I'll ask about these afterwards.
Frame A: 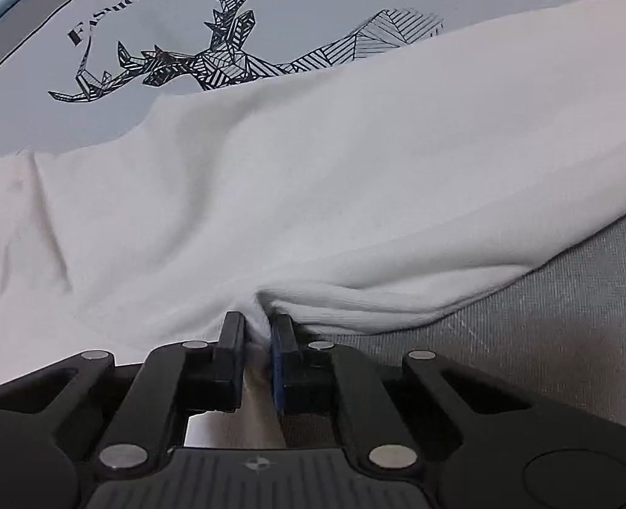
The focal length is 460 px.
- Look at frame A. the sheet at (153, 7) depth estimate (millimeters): 269
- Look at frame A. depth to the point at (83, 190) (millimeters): 205
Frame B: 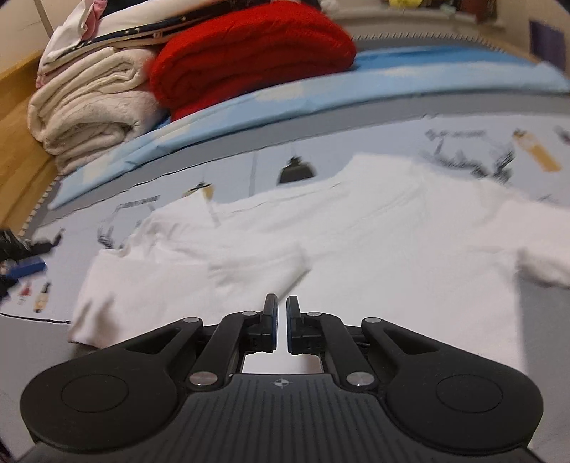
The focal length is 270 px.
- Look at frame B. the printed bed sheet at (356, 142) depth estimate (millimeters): 407
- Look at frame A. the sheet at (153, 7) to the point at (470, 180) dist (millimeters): 247
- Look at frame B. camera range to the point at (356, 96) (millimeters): 491
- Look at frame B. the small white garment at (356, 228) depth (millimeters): 300
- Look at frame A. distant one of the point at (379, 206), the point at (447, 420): point at (379, 206)
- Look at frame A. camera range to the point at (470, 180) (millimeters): 151
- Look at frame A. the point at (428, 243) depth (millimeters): 142
